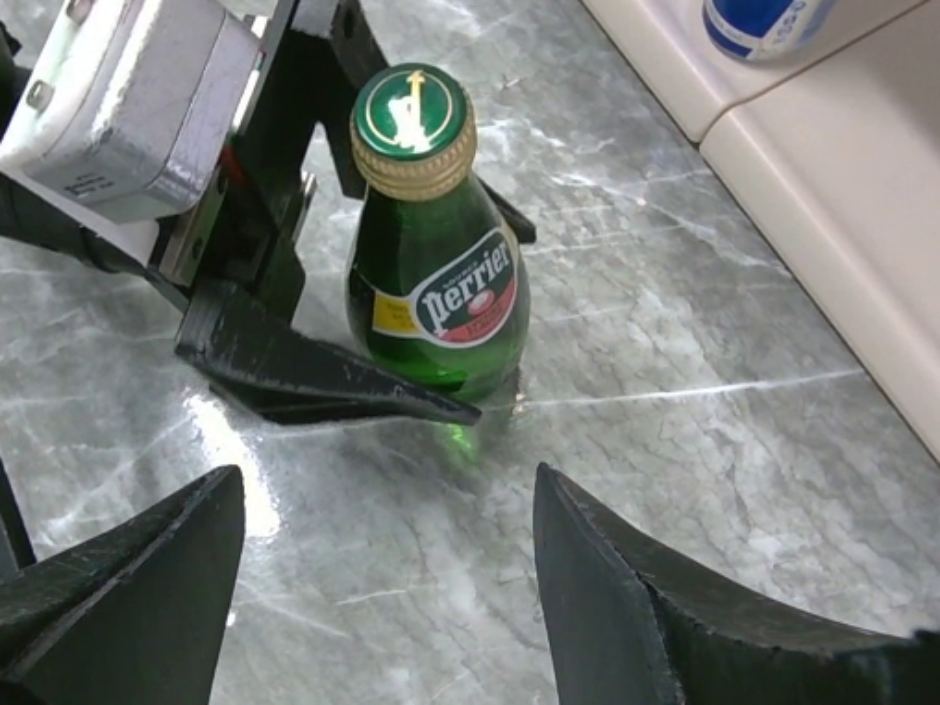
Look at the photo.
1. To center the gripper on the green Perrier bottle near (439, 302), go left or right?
right
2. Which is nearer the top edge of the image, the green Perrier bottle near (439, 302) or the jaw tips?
The green Perrier bottle near (439, 302)
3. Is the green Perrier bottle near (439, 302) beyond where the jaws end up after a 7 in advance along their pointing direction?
No
